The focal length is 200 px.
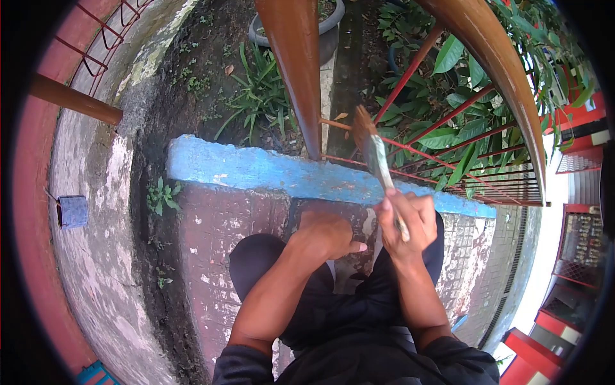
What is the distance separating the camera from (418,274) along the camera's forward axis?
30.0 centimetres

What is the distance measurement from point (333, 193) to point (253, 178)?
277mm

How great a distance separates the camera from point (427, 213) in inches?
9.20

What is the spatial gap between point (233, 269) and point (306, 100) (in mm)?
342

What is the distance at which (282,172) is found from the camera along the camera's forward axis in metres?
0.60

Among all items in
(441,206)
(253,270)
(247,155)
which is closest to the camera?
(253,270)

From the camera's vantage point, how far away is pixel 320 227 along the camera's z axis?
0.916 ft

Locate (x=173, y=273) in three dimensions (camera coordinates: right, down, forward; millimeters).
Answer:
(-459, 266, 479)

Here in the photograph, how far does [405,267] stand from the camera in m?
0.30

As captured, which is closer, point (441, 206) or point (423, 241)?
point (423, 241)

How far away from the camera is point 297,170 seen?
24.33 inches

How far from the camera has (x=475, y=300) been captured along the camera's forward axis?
5.560ft

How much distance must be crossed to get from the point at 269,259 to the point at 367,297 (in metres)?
0.25

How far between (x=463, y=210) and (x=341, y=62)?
4.676 ft

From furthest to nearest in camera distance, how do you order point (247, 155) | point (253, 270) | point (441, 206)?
point (441, 206) → point (247, 155) → point (253, 270)

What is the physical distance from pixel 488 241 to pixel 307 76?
2675 millimetres

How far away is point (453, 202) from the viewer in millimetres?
1053

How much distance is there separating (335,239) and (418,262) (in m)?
0.17

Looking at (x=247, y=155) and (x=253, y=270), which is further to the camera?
(x=247, y=155)

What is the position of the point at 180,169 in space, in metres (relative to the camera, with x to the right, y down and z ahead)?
(-0.391, -0.063, 0.474)

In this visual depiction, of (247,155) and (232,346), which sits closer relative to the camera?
(232,346)

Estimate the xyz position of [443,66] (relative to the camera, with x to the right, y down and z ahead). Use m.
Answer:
(0.218, -0.212, 0.232)

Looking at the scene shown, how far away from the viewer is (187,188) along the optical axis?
21.07 inches
